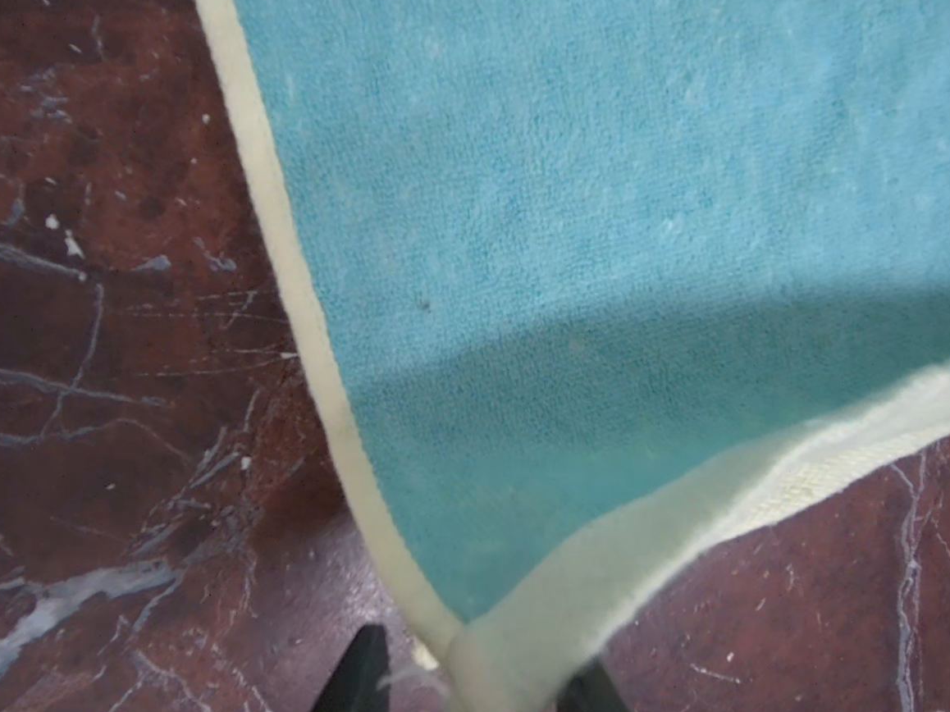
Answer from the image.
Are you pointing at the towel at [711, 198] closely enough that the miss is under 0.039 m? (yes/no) No
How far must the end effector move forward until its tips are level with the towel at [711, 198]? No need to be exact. Approximately 3 in
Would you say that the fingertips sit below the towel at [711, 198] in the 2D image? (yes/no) Yes
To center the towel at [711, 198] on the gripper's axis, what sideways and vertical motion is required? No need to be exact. Right 2 in and up 2 in
